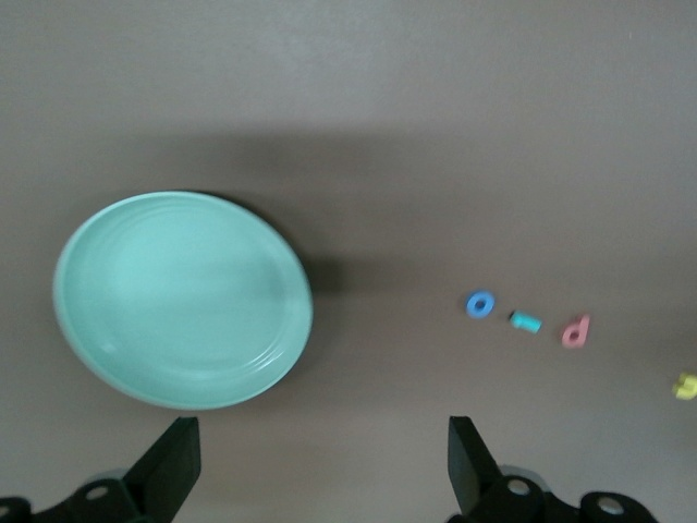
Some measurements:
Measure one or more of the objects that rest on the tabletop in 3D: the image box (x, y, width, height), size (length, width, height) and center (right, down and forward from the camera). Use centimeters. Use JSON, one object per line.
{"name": "turquoise plate", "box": [53, 192, 260, 218], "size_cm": [19.5, 19.1, 2.6], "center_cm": [-13.3, 3.7, 35.6]}

